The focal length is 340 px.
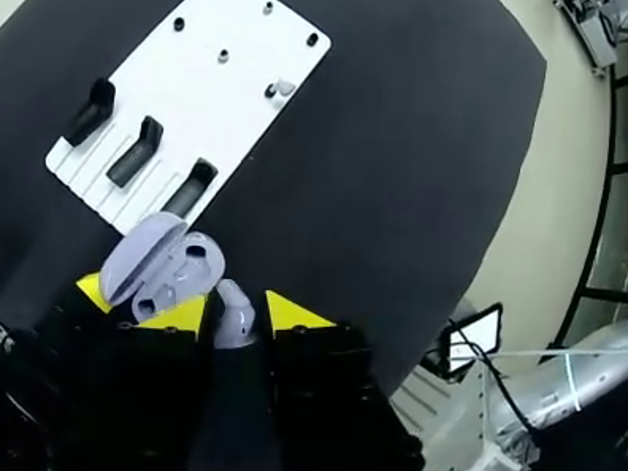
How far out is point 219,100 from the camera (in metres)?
0.30

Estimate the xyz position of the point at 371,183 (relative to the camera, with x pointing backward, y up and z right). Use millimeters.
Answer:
(-358, 55, 63)

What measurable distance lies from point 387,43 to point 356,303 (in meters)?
0.31

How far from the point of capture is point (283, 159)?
1.066ft

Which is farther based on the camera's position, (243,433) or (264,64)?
(243,433)

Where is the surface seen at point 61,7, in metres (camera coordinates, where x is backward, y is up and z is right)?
(-0.229, 0.251, -0.277)

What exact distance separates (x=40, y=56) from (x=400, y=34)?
437mm

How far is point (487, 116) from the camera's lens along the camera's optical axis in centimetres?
41.6

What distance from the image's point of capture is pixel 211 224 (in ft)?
1.01

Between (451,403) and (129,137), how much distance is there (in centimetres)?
60.7

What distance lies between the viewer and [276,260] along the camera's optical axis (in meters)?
0.33

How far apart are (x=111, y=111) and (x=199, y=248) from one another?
0.694 feet

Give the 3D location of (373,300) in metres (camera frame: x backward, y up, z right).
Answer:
(-0.369, -0.073, 0.068)

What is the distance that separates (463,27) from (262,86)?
34.2 cm

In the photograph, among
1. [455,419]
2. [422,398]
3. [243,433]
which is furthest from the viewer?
[422,398]

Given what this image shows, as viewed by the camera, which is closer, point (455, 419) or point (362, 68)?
point (362, 68)

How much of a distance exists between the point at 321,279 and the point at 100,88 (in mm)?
283

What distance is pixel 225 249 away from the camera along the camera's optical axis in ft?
1.03

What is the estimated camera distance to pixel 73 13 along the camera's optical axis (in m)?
0.24

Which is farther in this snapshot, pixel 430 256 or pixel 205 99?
pixel 430 256

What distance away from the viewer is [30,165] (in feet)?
0.79

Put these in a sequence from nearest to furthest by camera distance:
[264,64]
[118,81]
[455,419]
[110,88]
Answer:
[110,88] → [118,81] → [264,64] → [455,419]

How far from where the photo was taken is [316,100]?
0.33 metres
